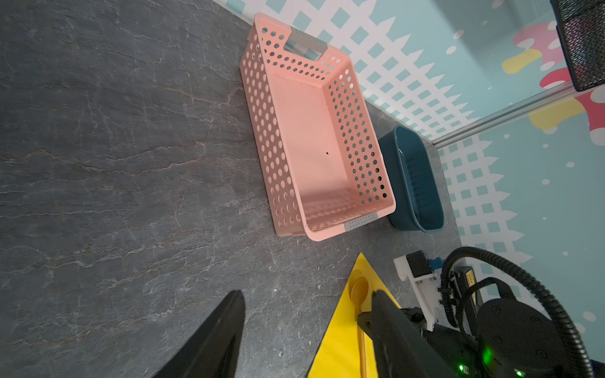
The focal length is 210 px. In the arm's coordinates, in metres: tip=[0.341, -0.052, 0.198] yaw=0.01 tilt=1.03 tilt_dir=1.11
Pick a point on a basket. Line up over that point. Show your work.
Basket: at (324, 172)
Spot straight below the gripper: (201, 290)
Offset right in the picture ≈ 0.185 m
Offset up in the picture ≈ 0.184 m
Picture right, in the arm's axes = (cos(yaw), sin(yaw)) = (cos(0.01), sin(0.01)) = (1.000, 0.010)
Picture up, in the arm's axes = (-sin(yaw), cos(yaw)) = (-0.010, 1.000)
Move = offset right × picture right + offset up × picture up = 0.185 × (1.000, 0.010) + 0.184 × (-0.010, 1.000) = (0.183, 0.186) m
Target = tip + move = (0.341, -0.052) + (0.183, 0.186) = (0.524, 0.134) m
Distance to move = √(0.183² + 0.186²) = 0.261 m
Lined up to begin with (within 0.02 m)? 0.261 ≥ 0.02, so no
